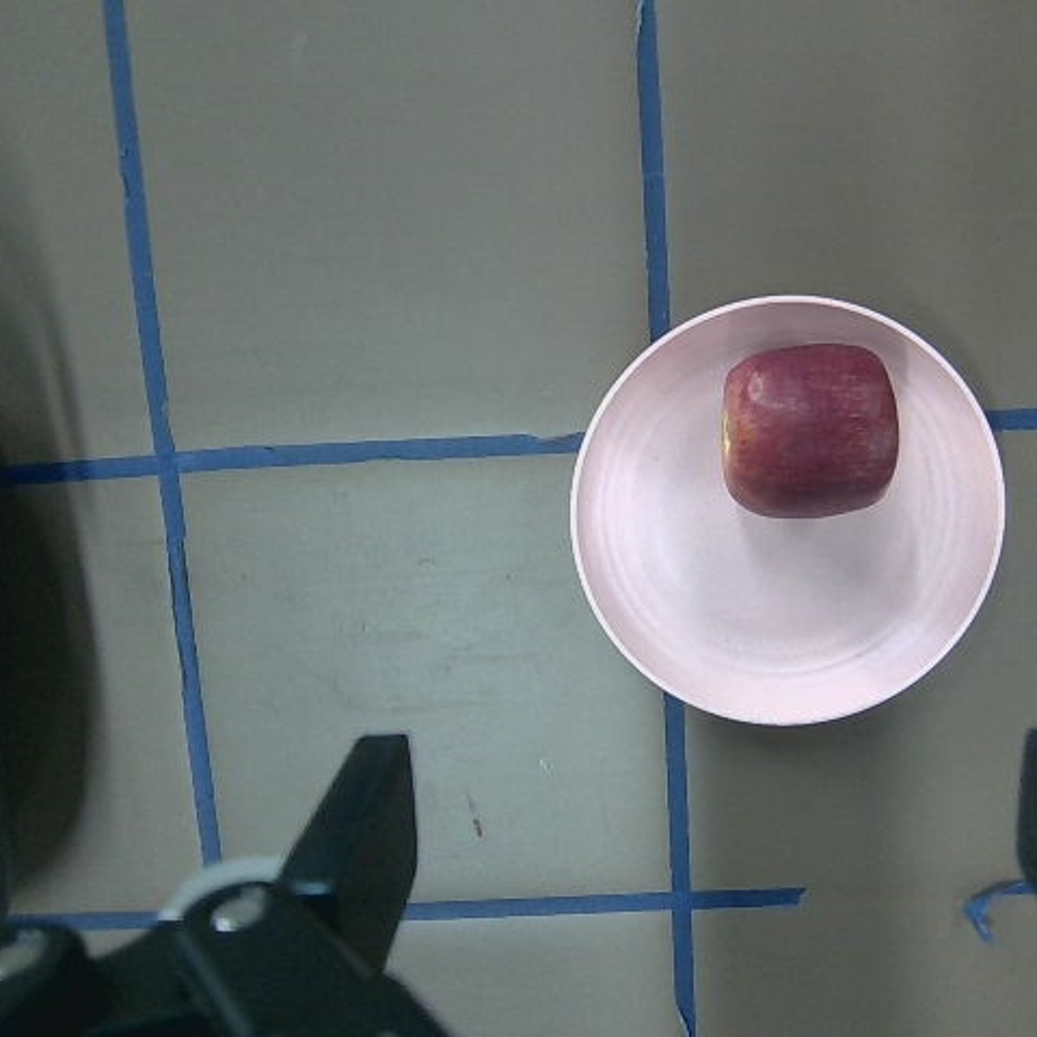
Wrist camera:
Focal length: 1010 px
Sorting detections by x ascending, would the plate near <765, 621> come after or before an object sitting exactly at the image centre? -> after
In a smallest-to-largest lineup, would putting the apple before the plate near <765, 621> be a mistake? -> no
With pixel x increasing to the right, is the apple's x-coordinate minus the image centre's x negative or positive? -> positive
